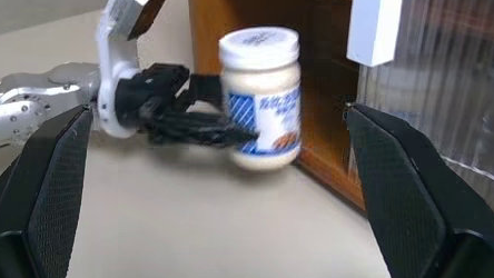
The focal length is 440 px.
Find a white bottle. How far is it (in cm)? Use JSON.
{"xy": [259, 56], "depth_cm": 29.4}
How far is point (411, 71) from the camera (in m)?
0.252
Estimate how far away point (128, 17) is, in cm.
31.5
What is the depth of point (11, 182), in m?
0.077
